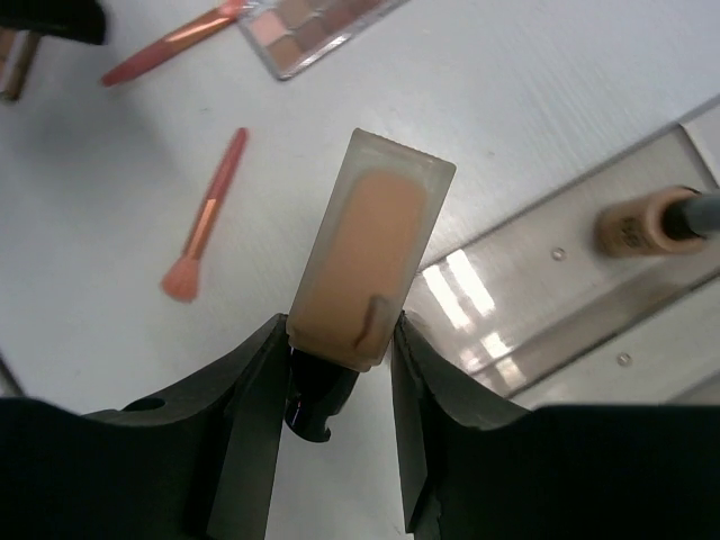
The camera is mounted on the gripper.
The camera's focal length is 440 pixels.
Prompt: Which has more distance from the camera: pixel (648, 250) or pixel (587, 128)?
Response: Pixel (587, 128)

Prompt: farther from camera: pixel (293, 390) or pixel (61, 374)?
Response: Pixel (61, 374)

Prompt: Would you say pixel (249, 144) sits under 0.6 m away from the camera? Yes or no?
Response: Yes

Prompt: Guess how far pixel (203, 38) is from the lens. Use meters.
Response: ~0.285 m

